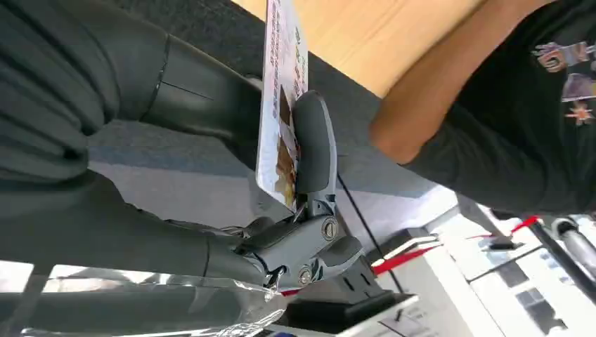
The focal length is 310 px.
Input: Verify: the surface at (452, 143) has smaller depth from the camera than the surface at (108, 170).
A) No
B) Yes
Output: B) Yes
